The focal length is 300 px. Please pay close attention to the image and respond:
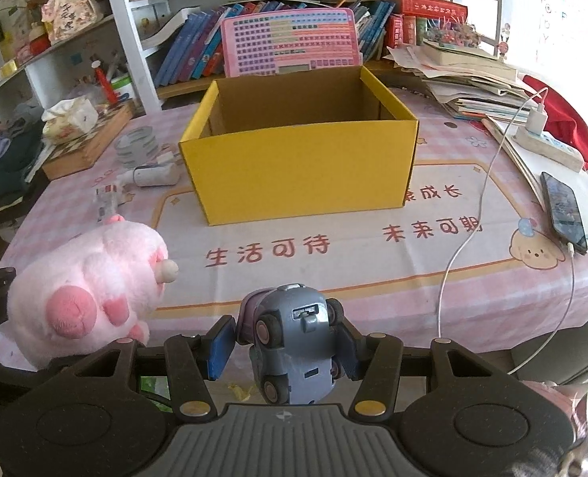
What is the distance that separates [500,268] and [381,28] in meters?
0.663

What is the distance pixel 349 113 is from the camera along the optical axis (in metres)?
0.456

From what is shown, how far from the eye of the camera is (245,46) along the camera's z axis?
582 millimetres

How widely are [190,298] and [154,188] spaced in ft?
0.738

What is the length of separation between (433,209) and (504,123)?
1.207ft

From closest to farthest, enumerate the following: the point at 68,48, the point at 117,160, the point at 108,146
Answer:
the point at 117,160 → the point at 108,146 → the point at 68,48

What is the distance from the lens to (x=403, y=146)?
0.923ft

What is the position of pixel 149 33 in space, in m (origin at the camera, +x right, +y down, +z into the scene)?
(-0.405, -0.597, 0.628)

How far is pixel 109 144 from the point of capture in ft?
1.865

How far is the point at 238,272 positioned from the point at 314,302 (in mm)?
185

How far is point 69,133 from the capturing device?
0.504m

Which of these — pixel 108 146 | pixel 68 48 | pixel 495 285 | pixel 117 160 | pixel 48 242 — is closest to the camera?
pixel 495 285

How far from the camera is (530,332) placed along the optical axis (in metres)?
0.298

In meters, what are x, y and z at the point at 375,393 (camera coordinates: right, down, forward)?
(0.020, 0.036, 0.061)

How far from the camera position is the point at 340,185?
0.315 meters

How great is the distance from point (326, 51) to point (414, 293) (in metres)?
0.589

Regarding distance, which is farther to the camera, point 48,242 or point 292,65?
point 292,65

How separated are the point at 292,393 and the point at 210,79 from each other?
754 mm

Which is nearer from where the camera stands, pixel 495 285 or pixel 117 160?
pixel 495 285

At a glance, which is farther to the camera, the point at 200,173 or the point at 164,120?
the point at 164,120

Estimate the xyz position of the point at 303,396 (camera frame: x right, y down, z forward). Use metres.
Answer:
(0.005, 0.069, 0.117)

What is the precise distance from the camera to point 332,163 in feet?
0.962

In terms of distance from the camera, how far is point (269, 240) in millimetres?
326
